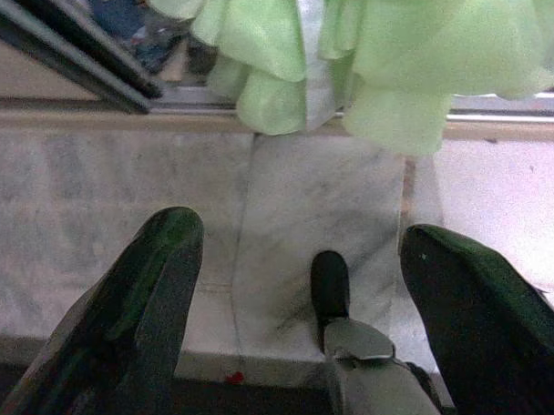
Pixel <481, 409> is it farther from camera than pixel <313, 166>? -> no
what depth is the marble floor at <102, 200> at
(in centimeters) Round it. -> 73 cm
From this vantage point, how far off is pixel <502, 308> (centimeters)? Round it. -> 6 cm
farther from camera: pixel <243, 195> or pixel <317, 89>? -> pixel <243, 195>
